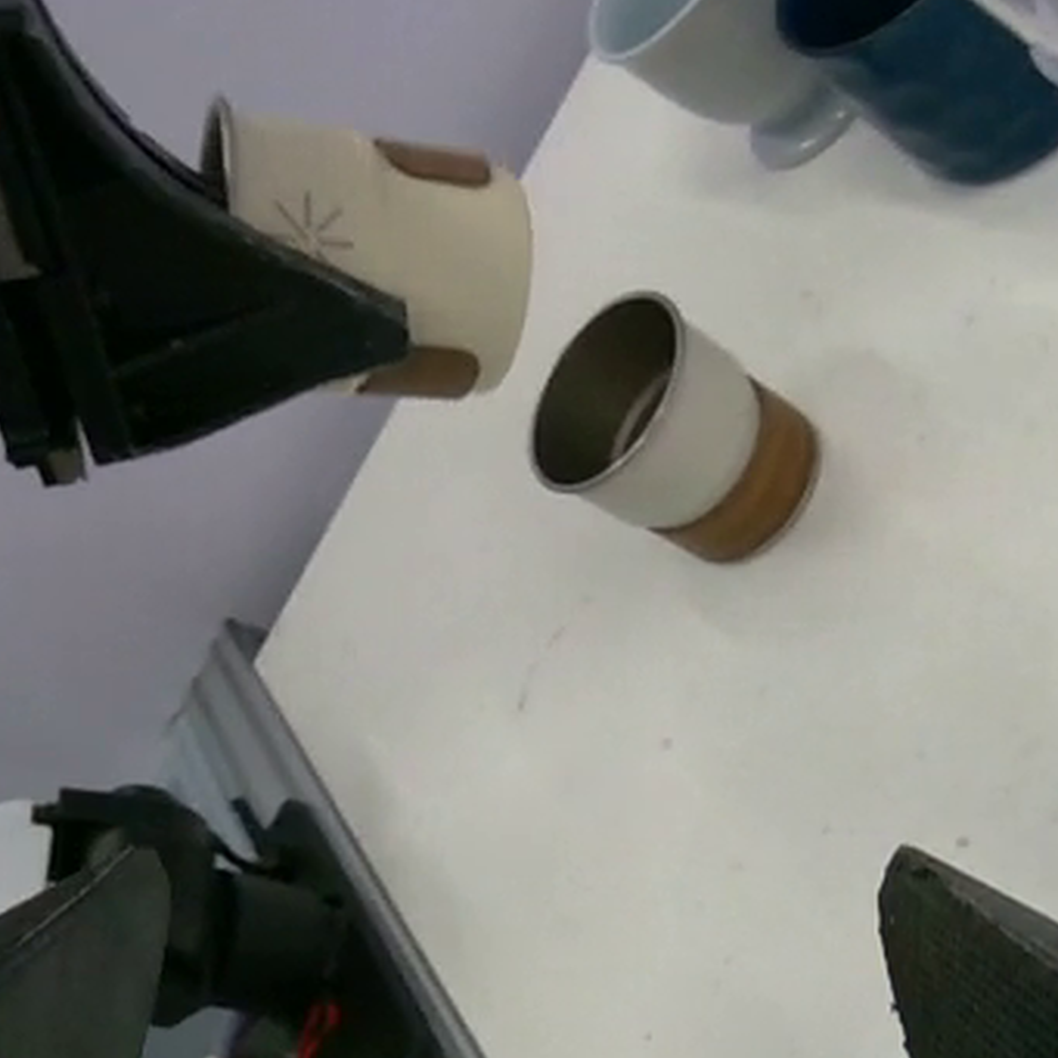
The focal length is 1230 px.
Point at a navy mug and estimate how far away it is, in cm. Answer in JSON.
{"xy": [926, 63], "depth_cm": 38.0}
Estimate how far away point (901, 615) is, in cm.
40.3
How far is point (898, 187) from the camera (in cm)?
46.6
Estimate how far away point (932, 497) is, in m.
0.41
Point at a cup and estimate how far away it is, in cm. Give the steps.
Pixel: (733, 445)
Endpoints: (563, 355), (774, 537)
Size in pixels = sqrt((774 - 563)^2 + (537 - 355)^2) = 279 px
True size ≈ 10.5 cm
Distance = focal length * true size / size in pixels = 1230 * 10.5 / 279 = 46.3 cm
